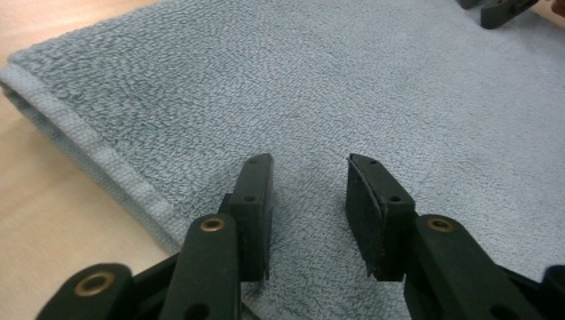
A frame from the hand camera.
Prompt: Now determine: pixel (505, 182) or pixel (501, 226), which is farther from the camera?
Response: pixel (505, 182)

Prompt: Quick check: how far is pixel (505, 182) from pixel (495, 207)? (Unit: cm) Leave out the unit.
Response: 2.7

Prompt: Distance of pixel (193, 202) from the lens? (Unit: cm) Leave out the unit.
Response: 9.1

